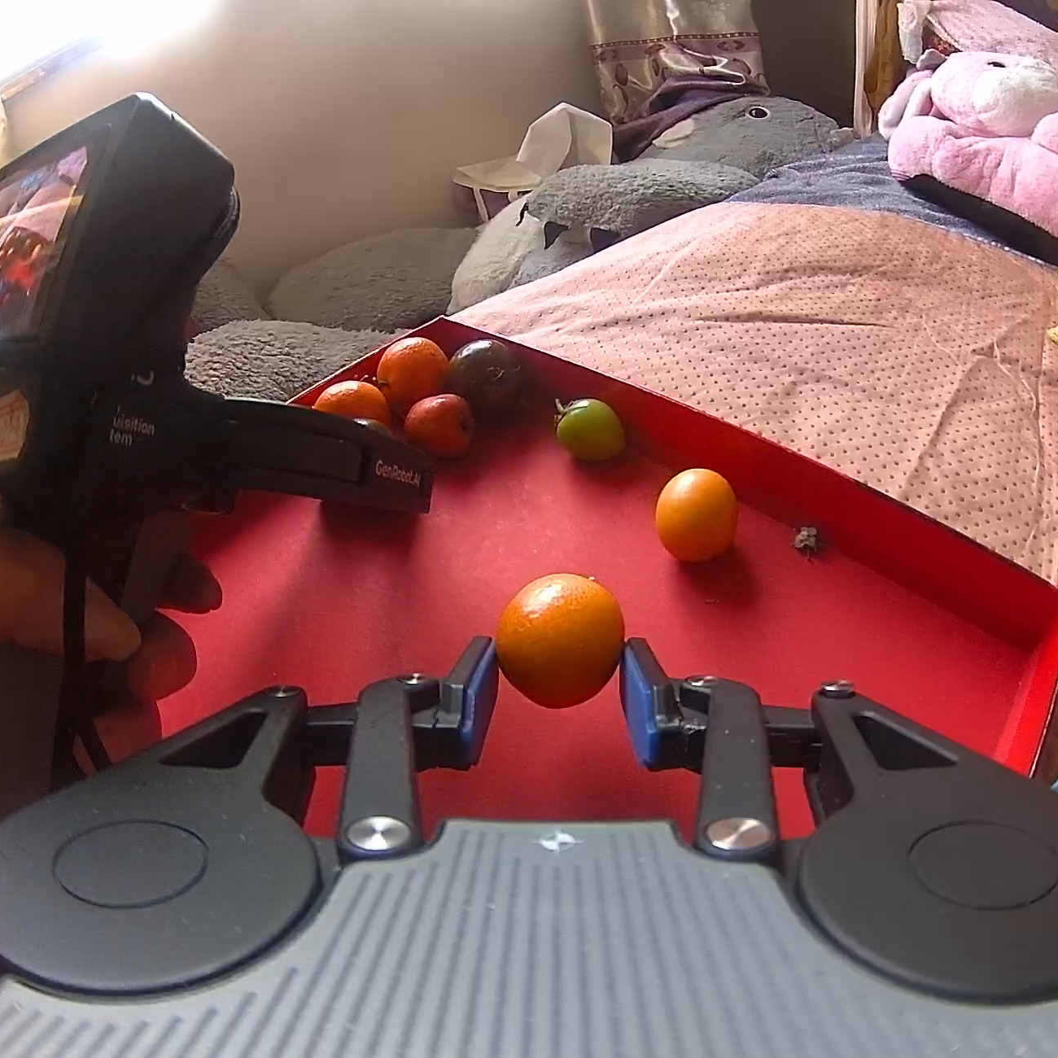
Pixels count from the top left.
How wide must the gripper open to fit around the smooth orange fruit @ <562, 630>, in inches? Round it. approx. 1 inch
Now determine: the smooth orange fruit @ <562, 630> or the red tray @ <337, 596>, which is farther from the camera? the red tray
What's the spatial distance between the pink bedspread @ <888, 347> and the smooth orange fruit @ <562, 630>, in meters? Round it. approx. 0.28 meters
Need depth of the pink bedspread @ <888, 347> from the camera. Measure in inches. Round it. approx. 12 inches
